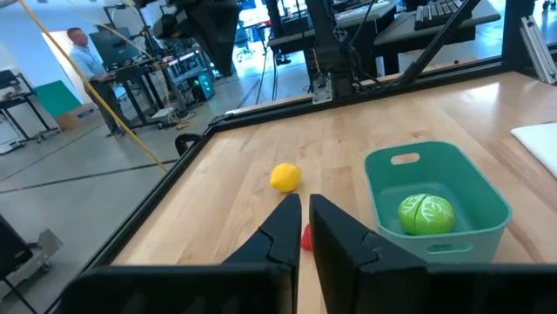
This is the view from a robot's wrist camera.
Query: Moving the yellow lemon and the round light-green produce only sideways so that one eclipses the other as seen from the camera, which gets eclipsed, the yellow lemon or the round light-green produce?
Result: the yellow lemon
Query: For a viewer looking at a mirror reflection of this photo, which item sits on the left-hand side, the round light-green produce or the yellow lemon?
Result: the round light-green produce
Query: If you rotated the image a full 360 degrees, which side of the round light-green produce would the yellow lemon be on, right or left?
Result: left
